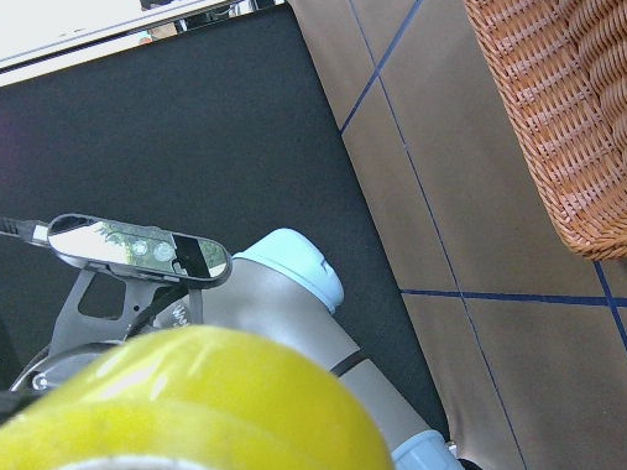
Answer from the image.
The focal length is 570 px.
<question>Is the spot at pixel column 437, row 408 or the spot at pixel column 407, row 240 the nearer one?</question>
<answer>the spot at pixel column 407, row 240</answer>
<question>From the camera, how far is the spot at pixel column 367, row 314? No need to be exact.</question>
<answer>4 ft</answer>
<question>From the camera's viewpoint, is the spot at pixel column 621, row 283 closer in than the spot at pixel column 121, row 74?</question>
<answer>yes</answer>
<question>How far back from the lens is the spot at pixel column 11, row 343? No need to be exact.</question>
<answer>4 ft</answer>
